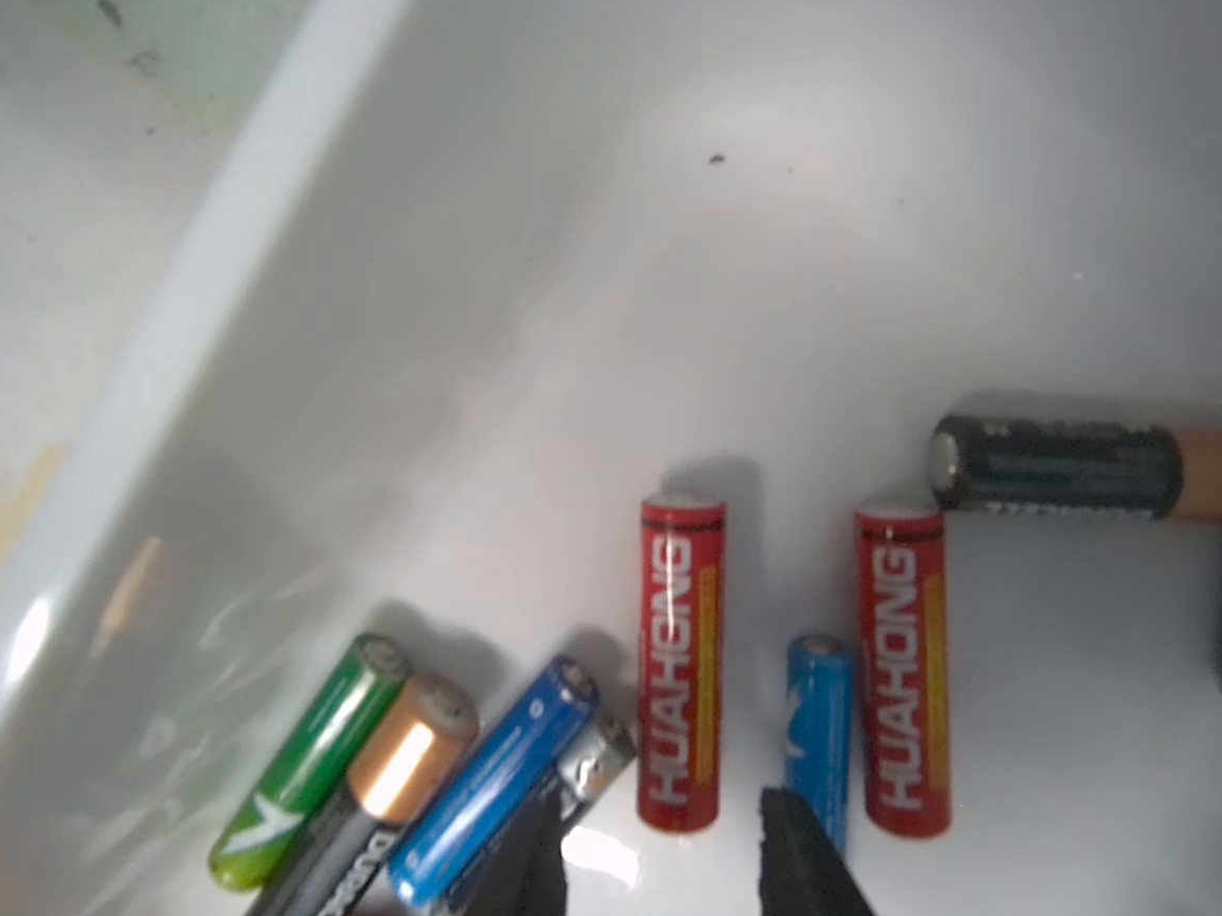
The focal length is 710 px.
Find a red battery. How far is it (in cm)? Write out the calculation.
Position in the image: (680, 518)
Edge pixels: (678, 832), (683, 493)
Apparent span = sqrt((683 - 678)^2 + (832 - 493)^2) = 339 px
Real span: about 5.2 cm
Distance = focal length * real span / apparent span = 710 * 5.2 / 339 = 10.9 cm
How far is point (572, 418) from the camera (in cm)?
11.7
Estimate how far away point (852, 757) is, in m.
0.123
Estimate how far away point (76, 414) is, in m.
0.121
